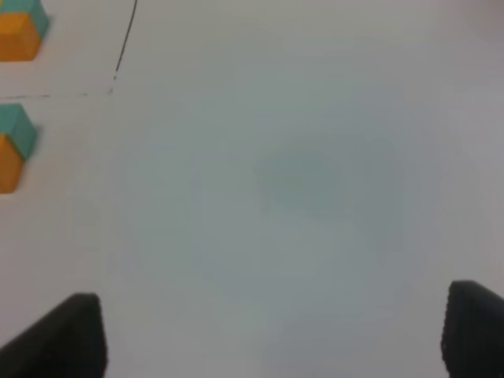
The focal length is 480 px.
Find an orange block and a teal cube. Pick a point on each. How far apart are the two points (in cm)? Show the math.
Orange block: pixel (11, 161), depth ≈ 40.3 cm
Teal cube: pixel (16, 125), depth ≈ 41.2 cm
Gap in the image plane ≈ 3.1 cm
Depth gap = 41.2 − 40.3 = 0.9 cm
Straight-line distance = √(gap in the image plane² + depth gap²) = √(3.1² + 0.9²) = 3.2 cm
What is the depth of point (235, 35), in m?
0.53
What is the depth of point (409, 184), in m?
0.39
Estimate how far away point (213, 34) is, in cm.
52.6
